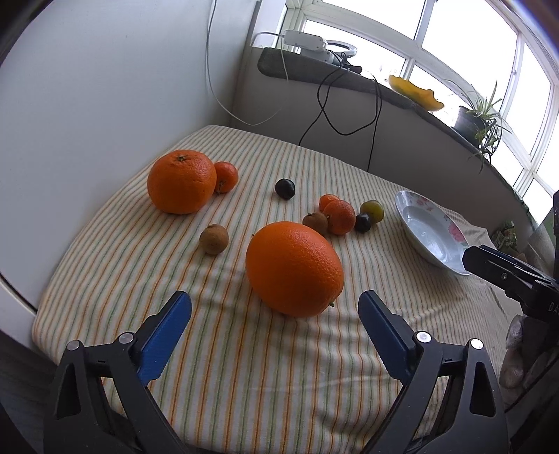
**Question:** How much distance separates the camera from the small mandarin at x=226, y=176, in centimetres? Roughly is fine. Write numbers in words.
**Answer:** Twenty-three centimetres

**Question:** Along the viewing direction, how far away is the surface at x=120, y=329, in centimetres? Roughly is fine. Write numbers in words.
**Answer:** Eleven centimetres

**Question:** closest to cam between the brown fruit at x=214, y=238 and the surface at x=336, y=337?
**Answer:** The surface at x=336, y=337

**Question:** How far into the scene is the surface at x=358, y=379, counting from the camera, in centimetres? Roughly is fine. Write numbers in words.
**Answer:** Twelve centimetres

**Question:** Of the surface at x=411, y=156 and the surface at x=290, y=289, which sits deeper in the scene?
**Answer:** The surface at x=411, y=156

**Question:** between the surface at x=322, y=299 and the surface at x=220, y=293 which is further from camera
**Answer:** The surface at x=220, y=293

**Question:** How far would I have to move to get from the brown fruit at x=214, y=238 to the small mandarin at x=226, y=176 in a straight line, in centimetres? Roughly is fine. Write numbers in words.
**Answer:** Nine centimetres

